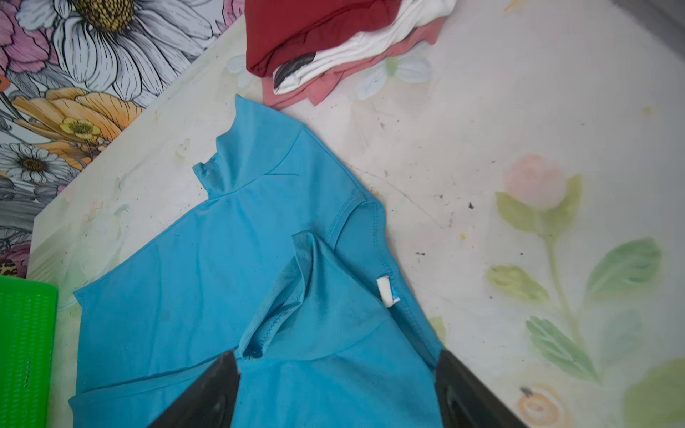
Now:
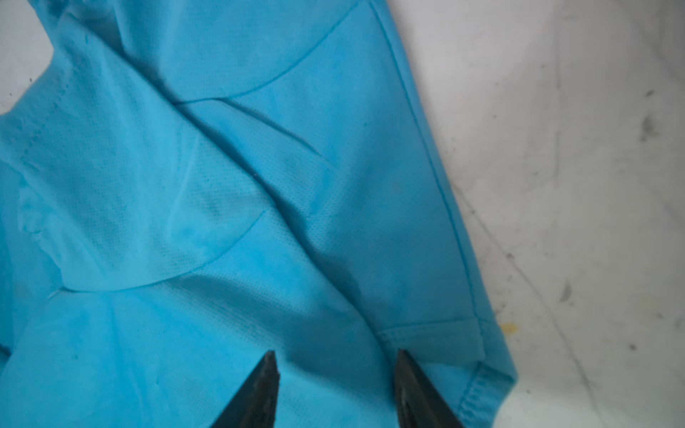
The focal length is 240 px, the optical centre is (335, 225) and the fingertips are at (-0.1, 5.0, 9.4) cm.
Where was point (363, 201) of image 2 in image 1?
[317, 179]
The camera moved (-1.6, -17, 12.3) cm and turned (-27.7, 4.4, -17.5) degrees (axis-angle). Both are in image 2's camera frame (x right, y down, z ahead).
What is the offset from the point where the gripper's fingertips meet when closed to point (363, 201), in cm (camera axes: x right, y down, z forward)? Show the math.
In image 1: (317, 179)
Lens distortion: small
Without the rotation = (317, 179) rotated by (27.7, -4.4, 17.5) degrees = (331, 27)
Disparity in y = 27 - 201 = -174 px
Pixels from centre = 27 - 225 = -198 px
Depth = (focal length * move down - pixels from centre * move ahead) / disparity = (240 * (-17) - (-198) * 12.3) / (-174) = (-4080 - (-2435.4)) / (-174) = -1644.6 / (-174) = 9.5 cm
Right of the camera = (x - centre x) * depth / focal length = (363 - 335) * 9.5 / 240 = 1.1 cm
Down from the camera = (y - centre y) * depth / focal length = (201 - 225) * 9.5 / 240 = -0.9 cm
Offset = (right, down, depth) - fingertips = (1.1, -0.9, 9.5) - (-0.1, 5.0, 9.4) = (1.2, -5.9, 0.1) cm
Is that point where the fingertips would close? no
